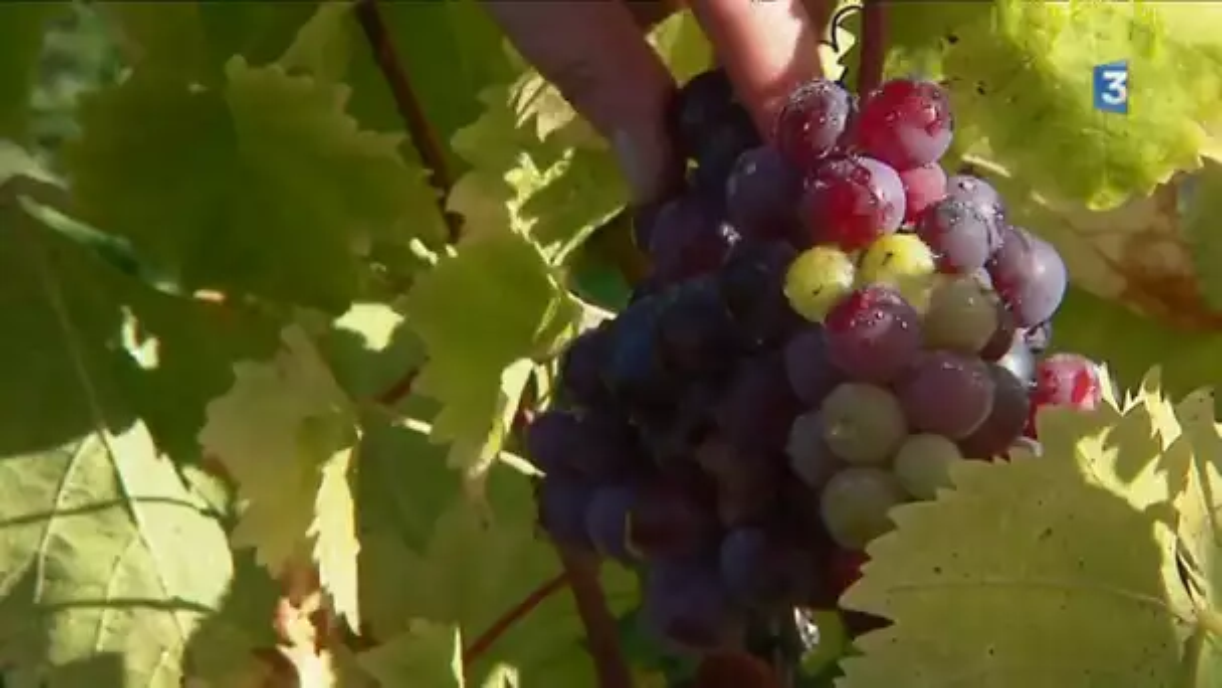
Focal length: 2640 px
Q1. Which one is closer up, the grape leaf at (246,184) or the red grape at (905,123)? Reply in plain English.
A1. The red grape, I think.

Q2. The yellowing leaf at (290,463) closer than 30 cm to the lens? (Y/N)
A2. N

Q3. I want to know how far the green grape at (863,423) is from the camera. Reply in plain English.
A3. The green grape at (863,423) sits about 42.5 cm away.

